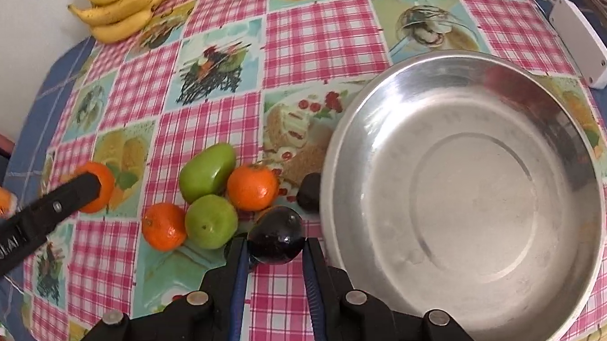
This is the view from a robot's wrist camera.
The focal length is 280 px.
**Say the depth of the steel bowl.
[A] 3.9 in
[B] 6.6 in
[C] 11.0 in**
[B]

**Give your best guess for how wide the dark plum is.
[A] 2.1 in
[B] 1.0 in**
[B]

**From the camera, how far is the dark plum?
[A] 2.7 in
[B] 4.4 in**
[B]

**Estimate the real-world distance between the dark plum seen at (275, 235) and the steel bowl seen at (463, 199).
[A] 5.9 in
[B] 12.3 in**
[A]

